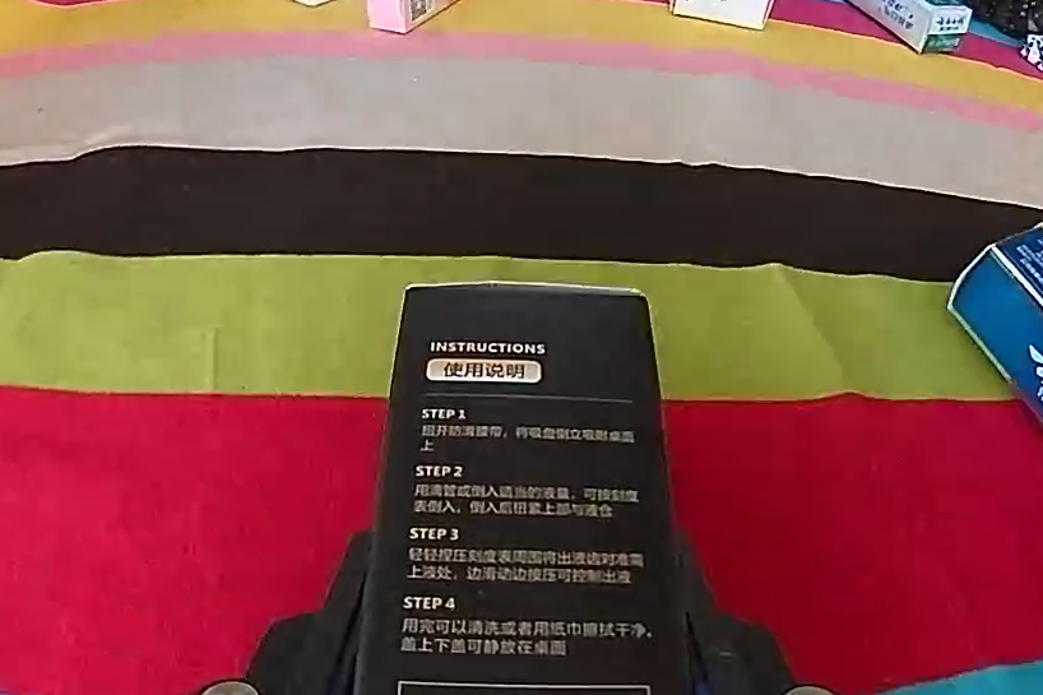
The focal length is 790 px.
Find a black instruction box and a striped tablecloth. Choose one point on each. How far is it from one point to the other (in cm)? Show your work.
Black instruction box: at (523, 569), depth ≈ 8.8 cm
Striped tablecloth: at (45, 492), depth ≈ 12.8 cm
Difference across the image ≈ 9.0 cm
Depth difference = 12.8 - 8.8 = 4.0 cm
Total distance = √(difference across the image² + depth difference²) = √(9.0² + 4.0²) = 9.8 cm
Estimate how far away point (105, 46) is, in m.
0.245
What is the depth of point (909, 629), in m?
0.125
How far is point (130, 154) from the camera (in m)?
0.199
